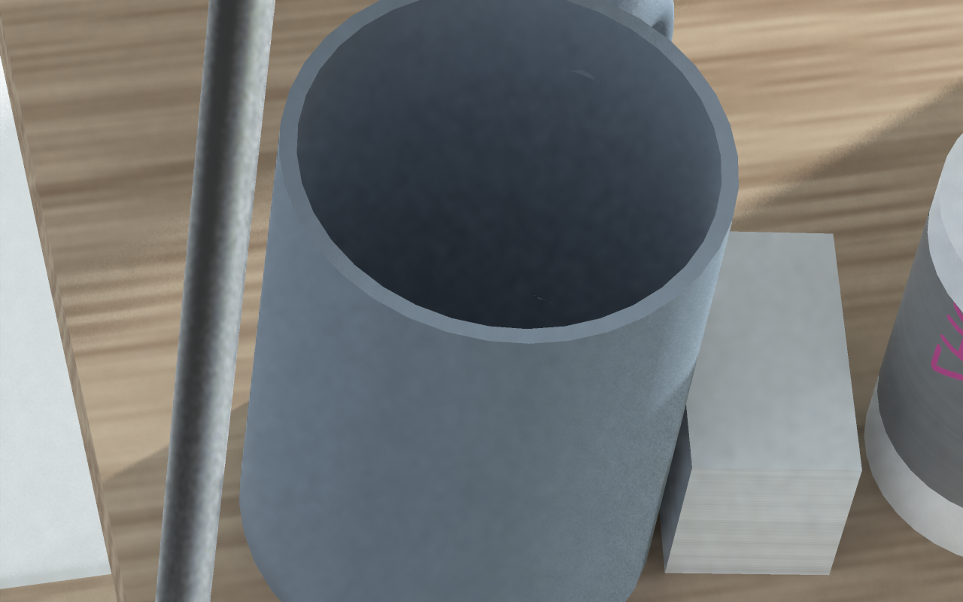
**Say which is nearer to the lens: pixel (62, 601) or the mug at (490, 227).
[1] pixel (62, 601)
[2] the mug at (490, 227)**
2

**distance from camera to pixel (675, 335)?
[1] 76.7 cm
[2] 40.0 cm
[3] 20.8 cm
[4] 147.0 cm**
1

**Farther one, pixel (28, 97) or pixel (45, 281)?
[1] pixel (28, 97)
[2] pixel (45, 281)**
2

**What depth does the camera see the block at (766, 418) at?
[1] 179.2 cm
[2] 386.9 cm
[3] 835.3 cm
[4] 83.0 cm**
4

